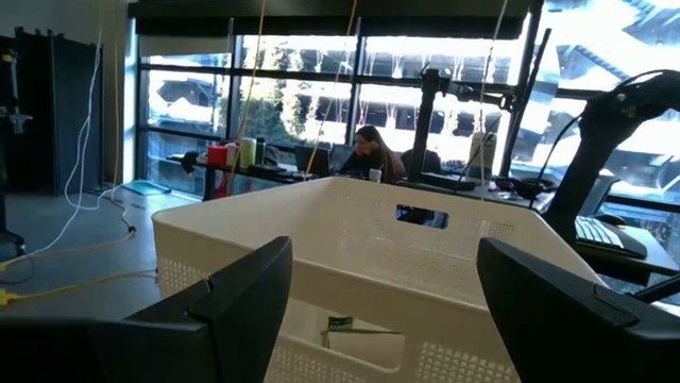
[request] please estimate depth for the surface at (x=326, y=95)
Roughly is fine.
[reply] 358 centimetres
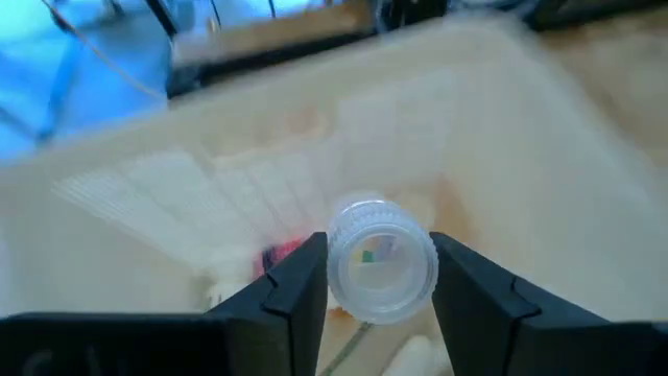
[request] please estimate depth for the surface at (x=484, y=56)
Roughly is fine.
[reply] 22 centimetres
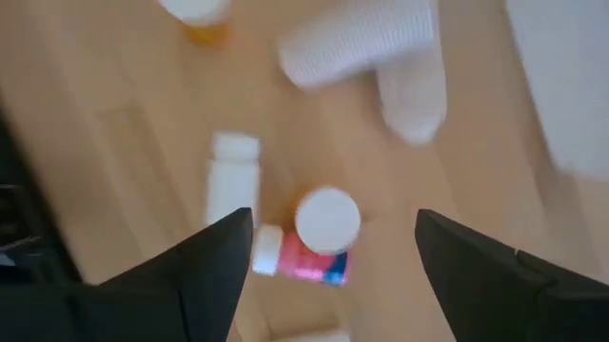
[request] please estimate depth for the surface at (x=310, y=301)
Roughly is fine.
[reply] 28 centimetres
